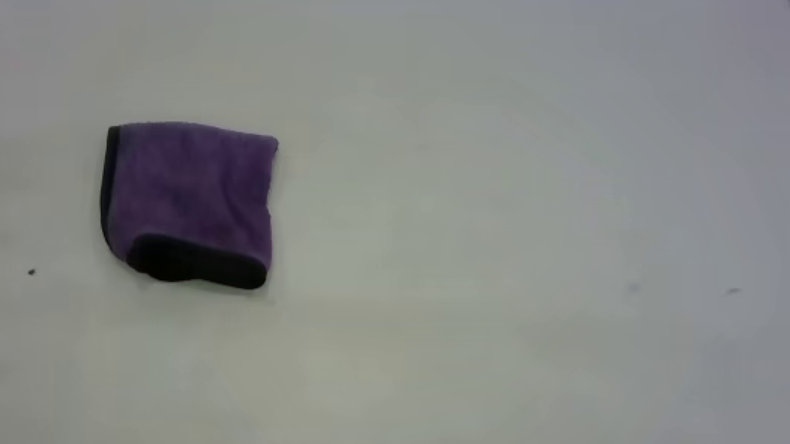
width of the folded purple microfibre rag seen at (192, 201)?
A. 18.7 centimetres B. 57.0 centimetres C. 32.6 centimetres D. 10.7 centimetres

D

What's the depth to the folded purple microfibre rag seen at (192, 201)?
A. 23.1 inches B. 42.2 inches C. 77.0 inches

A

